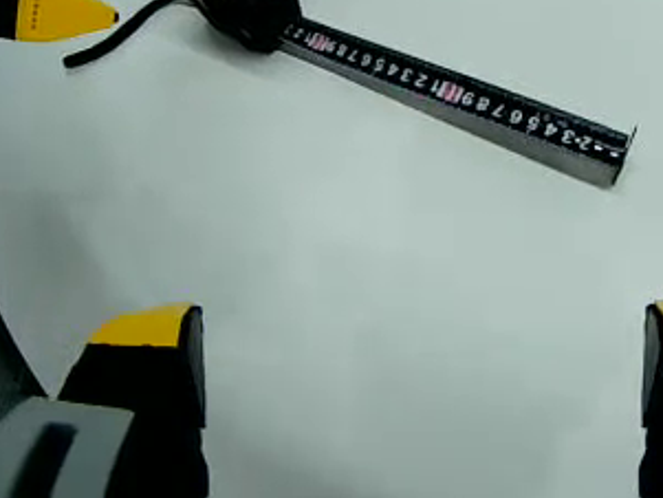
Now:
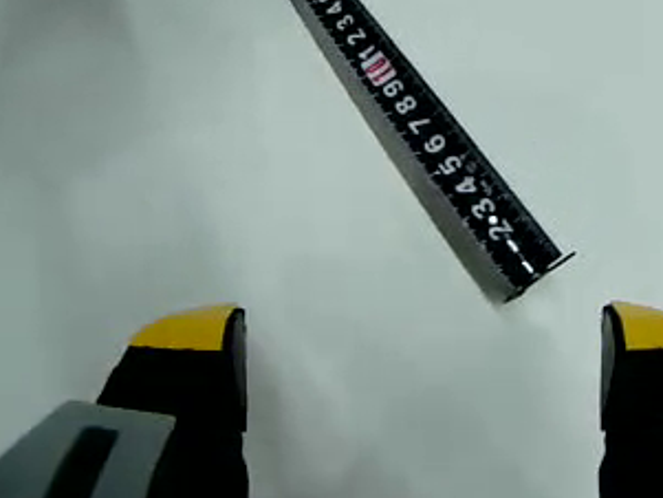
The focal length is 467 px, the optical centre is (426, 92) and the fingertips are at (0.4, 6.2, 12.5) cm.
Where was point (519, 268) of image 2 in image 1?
[610, 156]
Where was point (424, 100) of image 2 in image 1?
[491, 94]
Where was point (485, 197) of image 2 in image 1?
[565, 129]
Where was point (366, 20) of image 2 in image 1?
[421, 66]
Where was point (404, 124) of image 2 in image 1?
[490, 115]
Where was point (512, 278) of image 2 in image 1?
[611, 163]
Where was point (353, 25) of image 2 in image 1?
[414, 74]
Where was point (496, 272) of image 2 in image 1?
[597, 164]
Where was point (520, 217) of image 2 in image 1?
[591, 128]
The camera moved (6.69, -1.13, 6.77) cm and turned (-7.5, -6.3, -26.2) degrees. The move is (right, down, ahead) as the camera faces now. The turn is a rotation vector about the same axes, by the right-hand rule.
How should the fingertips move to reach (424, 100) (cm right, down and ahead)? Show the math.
Match in image 1: (491, 94)
Lens distortion: small
Corrected for the turn = (491, 94) rotated by (7.5, 6.3, 26.2) degrees = (549, 75)
Shift in x = 549 - 424 = 125 px
Pixels from centre = 549 - 426 = 123 px
Depth = (focal length · move right - pixels from centre · move ahead) / shift = (467 · 6.69 - 123 · 6.77) / 125 = (3124.23 - 832.71) / 125 = 2291.52 / 125 = 18.3 cm
Right of the camera = (x - centre x) · depth / focal length = (424 - 426) · 18.3 / 467 = -0.1 cm
Down from the camera = (y - centre y) · depth / focal length = (100 - 92) · 18.3 / 467 = 0.3 cm
From the fingertips = (right, down, depth) - fingertips = (-0.1, 0.3, 18.3) - (0.4, 6.2, 12.5) = (-0.5, -5.9, 5.8) cm
Between the fingers? no
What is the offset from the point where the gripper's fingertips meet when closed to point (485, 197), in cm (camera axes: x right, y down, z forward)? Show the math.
Match in image 1: (565, 129)
Lens distortion: small
Corrected for the turn = (565, 129) rotated by (7.5, 6.3, 26.2) degrees = (601, 141)
Shift in x = 601 - 485 = 116 px
Pixels from centre = 601 - 426 = 175 px
Depth = (focal length · move right - pixels from centre · move ahead) / shift = (467 · 6.69 - 175 · 6.77) / 116 = (3124.23 - 1184.75) / 116 = 1939.48 / 116 = 16.7 cm
Right of the camera = (x - centre x) · depth / focal length = (485 - 426) · 16.7 / 467 = 2.1 cm
Down from the camera = (y - centre y) · depth / focal length = (197 - 92) · 16.7 / 467 = 3.8 cm
From the fingertips = (right, down, depth) - fingertips = (2.1, 3.8, 16.7) - (0.4, 6.2, 12.5) = (1.7, -2.4, 4.2) cm
Between the fingers? no
